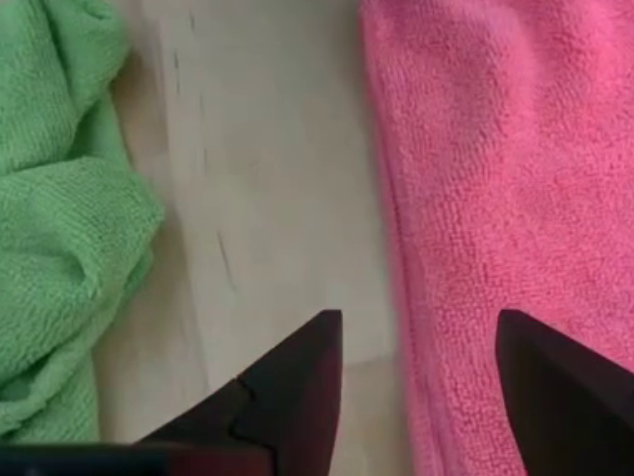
[request] How far is point [581, 195] from me, looking through this camera, in millimetres? Number only.
[reply] 195
[request] How far is point [60, 223] from me, looking through this camera, in millimetres? Number only.
[reply] 171
[request] How far is point [99, 198] from me, looking through this camera, in millimetres? Number only.
[reply] 184
[request] How far is point [588, 298] from me, looking through this camera, in millimetres? Number only.
[reply] 183
[request] How far is point [85, 92] from me, looking through this camera, in millimetres? Number only.
[reply] 219
[request] How far is point [57, 173] from me, looking through this camera, in millimetres? Number only.
[reply] 187
